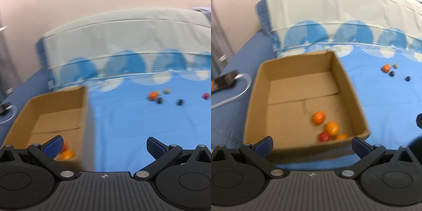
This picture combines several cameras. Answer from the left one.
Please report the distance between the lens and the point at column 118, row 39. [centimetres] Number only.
69.4
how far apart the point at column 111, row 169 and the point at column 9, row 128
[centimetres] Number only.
41.4
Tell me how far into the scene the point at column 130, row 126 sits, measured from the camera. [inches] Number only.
18.3
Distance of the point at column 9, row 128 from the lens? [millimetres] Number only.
398
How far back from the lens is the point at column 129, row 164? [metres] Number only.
0.338
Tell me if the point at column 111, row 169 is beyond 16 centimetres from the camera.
yes
